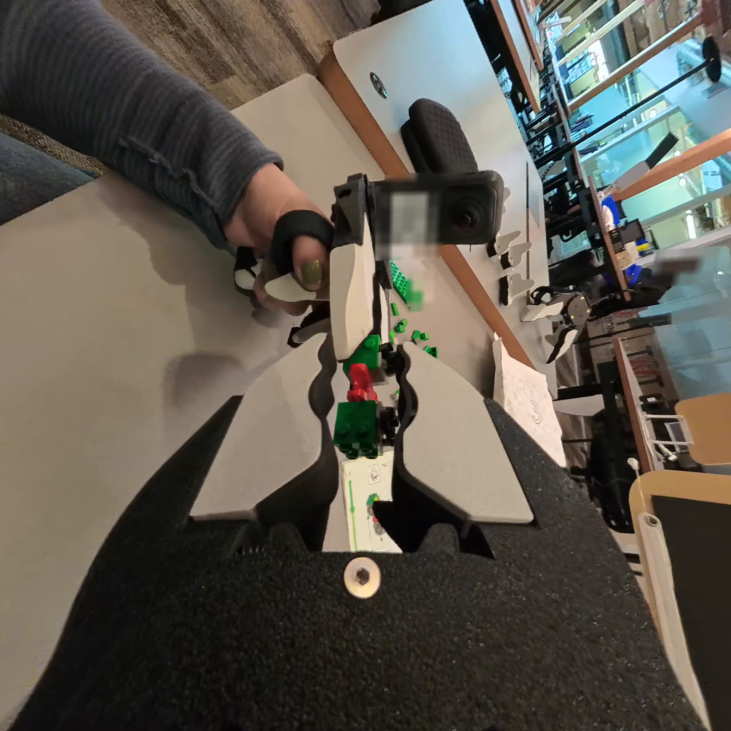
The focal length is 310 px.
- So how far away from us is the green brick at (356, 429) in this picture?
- 12.0 cm
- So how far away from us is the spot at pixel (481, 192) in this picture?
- 19.7 cm
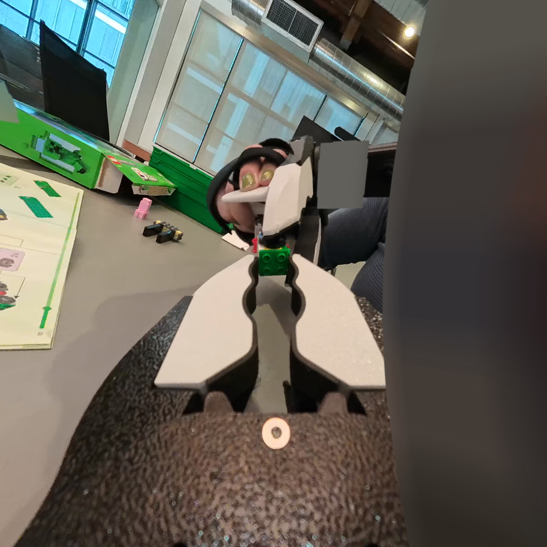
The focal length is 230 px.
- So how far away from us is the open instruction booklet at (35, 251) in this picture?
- 21.0 cm
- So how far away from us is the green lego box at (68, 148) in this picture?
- 43.1 cm
